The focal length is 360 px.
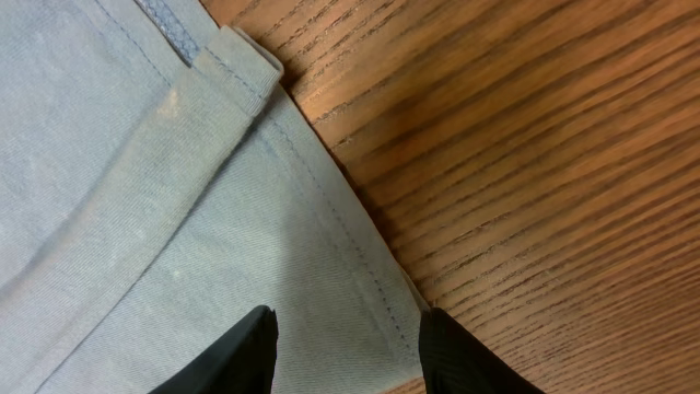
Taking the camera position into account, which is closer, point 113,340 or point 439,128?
point 439,128

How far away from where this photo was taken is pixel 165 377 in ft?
0.504

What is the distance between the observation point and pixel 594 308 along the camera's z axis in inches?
4.89

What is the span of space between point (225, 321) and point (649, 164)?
0.157 meters

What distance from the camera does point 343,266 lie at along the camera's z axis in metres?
0.128

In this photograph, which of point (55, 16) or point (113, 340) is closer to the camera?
point (55, 16)

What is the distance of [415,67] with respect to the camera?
107 millimetres

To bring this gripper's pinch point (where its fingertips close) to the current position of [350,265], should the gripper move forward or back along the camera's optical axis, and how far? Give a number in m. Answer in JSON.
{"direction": "forward", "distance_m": 0.033}

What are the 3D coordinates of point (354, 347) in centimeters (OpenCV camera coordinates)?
(0.3, 5.9, 13.8)

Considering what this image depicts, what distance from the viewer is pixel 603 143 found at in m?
0.108

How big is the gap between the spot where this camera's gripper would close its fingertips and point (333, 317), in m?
0.043

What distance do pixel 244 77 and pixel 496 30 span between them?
0.075 m

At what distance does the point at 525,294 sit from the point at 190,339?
132 mm

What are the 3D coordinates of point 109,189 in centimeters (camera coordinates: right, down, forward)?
(-8.7, -0.2, 12.9)

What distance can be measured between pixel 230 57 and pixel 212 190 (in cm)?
4.6

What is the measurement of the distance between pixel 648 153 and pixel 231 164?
0.132m

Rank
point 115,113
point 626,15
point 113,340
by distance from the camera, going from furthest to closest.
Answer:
point 113,340 → point 115,113 → point 626,15

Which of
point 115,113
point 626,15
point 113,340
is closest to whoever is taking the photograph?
point 626,15

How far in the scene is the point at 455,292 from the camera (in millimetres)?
128

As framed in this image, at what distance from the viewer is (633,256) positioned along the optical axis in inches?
4.62

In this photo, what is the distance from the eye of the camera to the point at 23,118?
0.124 meters

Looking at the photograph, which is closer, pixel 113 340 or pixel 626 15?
pixel 626 15

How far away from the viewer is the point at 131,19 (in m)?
0.111

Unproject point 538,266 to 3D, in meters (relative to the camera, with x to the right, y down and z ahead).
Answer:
(0.066, 0.024, 0.122)

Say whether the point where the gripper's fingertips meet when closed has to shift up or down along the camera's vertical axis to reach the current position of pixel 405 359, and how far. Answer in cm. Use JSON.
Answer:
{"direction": "down", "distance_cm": 2.9}

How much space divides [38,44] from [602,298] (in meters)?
0.209

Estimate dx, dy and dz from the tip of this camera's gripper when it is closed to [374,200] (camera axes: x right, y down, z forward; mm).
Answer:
(10, -33, 26)
